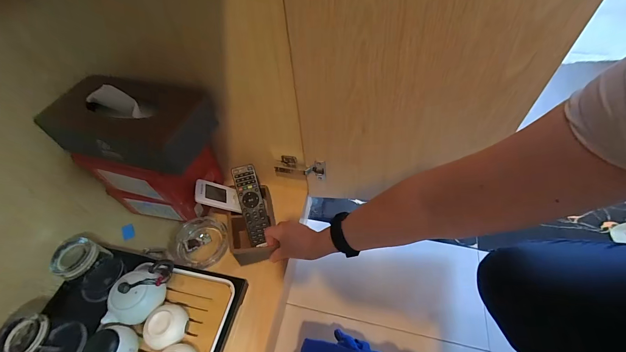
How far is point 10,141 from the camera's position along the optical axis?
0.454 meters

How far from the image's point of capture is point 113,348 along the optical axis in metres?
0.414

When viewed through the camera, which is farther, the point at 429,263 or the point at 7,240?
the point at 429,263

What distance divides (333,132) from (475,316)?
448 mm

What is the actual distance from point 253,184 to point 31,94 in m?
0.380

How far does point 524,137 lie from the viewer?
0.891ft

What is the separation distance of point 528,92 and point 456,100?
92 millimetres

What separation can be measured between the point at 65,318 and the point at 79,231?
0.152 meters

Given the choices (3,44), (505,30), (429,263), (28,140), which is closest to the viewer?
(505,30)

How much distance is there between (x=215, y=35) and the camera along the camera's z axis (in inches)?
16.72

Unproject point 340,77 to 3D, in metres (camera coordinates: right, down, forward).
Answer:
(0.040, -0.146, 0.422)

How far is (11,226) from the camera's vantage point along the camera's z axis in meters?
0.438

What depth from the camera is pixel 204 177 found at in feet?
2.020

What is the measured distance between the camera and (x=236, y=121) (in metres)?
0.555

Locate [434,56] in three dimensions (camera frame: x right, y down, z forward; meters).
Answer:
(0.160, -0.157, 0.377)

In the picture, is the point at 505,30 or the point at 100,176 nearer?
the point at 505,30

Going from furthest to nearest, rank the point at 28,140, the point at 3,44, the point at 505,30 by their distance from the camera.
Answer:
the point at 28,140
the point at 3,44
the point at 505,30

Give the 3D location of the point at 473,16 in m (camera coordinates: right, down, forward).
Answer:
(0.189, -0.188, 0.337)

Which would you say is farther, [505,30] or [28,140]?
[28,140]

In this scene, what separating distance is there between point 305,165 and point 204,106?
22.5cm

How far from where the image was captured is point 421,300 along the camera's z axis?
0.582 metres

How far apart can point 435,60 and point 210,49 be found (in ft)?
1.091

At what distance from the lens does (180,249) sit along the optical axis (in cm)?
57.6
